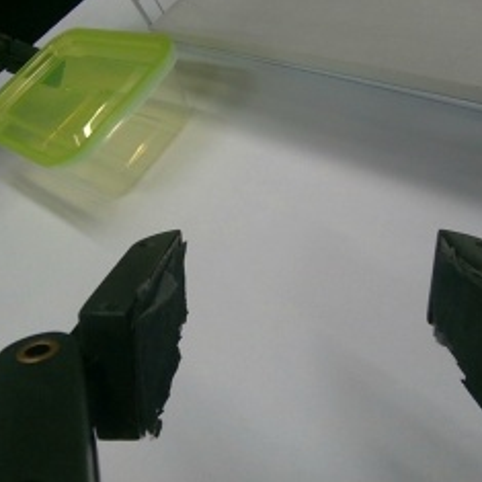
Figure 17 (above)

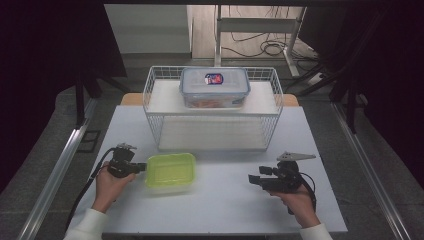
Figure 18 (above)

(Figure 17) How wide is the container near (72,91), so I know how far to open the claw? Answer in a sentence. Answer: That'd be about 11.1 cm.
